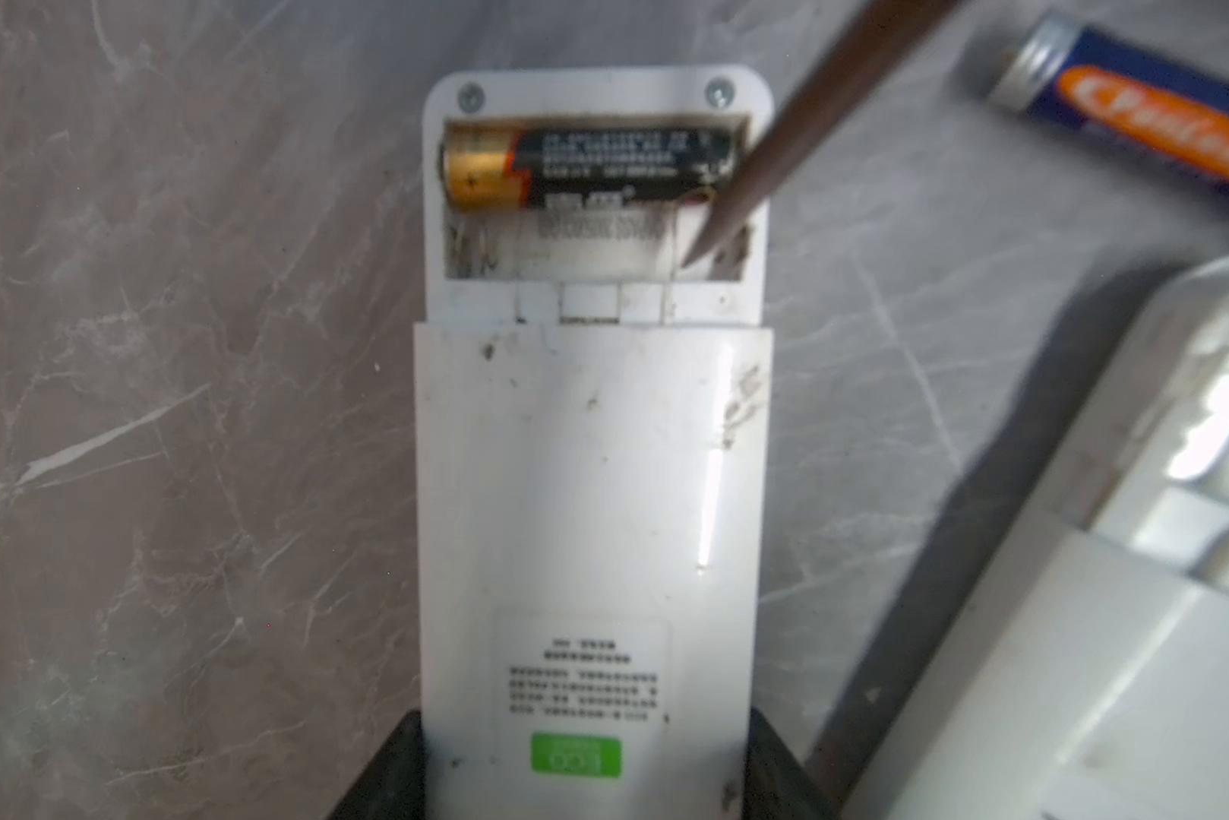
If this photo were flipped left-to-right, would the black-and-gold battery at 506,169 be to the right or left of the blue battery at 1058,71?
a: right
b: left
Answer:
a
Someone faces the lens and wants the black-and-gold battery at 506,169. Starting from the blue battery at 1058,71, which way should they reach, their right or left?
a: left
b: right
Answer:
b
